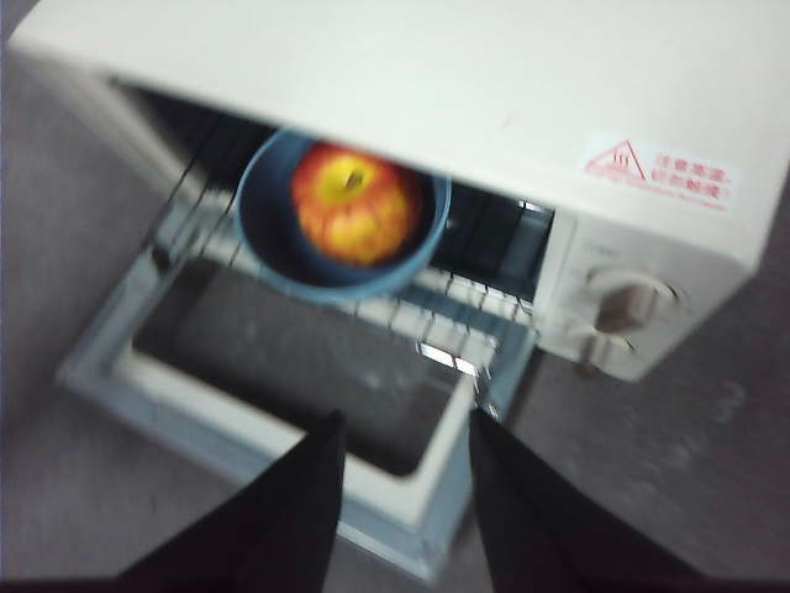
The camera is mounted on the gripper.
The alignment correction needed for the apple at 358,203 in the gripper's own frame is twenty-four millimetres left and fourteen millimetres up.
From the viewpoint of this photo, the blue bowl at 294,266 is three hundred twelve millimetres away.
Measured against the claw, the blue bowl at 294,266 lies left.
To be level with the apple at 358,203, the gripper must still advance one hundred seventy-two millimetres.
